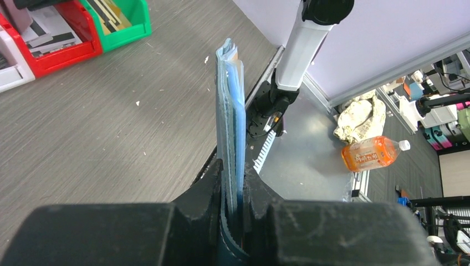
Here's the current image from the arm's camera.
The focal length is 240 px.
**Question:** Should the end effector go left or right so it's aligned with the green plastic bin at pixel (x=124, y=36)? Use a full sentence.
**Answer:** Relative to the gripper, the green plastic bin at pixel (x=124, y=36) is on the left.

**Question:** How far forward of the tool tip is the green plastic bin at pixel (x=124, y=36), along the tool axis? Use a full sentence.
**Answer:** Ignoring sideways offset, the green plastic bin at pixel (x=124, y=36) is ahead of the fingertips along the gripper's pointing direction by 37.4 cm.

